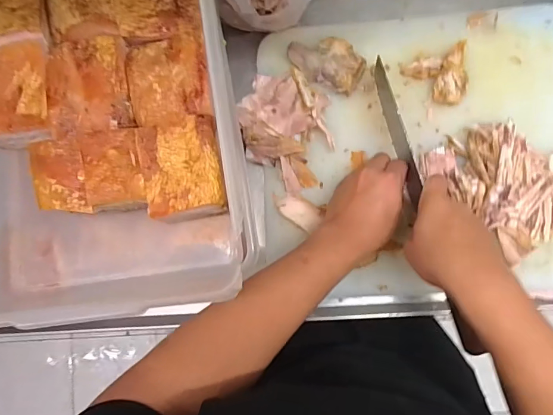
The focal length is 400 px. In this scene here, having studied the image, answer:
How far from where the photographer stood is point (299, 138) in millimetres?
474

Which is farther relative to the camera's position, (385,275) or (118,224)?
(385,275)

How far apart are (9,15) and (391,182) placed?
40.0 centimetres

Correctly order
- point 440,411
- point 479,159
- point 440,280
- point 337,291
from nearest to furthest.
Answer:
point 440,411 → point 440,280 → point 479,159 → point 337,291

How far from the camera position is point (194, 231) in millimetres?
402

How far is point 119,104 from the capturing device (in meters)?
0.371

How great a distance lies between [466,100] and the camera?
476 millimetres

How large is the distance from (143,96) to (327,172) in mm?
232

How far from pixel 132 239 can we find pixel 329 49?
12.45 inches

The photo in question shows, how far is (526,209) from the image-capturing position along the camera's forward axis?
0.436 m

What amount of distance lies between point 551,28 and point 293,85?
32.1cm

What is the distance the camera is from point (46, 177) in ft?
1.176

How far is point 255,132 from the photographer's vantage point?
469 millimetres

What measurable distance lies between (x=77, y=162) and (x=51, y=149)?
0.027 m

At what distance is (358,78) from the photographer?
0.481 m

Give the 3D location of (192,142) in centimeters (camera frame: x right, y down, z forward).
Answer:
(-7.4, -5.8, 35.2)

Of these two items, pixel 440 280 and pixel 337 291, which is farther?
pixel 337 291

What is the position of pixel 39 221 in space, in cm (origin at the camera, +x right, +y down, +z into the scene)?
(-23.6, 1.4, 40.4)

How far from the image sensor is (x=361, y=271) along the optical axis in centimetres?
50.7

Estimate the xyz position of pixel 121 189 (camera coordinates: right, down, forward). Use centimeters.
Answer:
(-13.6, -1.6, 35.5)

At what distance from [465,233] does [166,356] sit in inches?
10.80

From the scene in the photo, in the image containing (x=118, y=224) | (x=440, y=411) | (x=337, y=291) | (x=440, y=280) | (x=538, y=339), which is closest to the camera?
(x=440, y=411)

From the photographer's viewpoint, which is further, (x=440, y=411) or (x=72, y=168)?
(x=72, y=168)
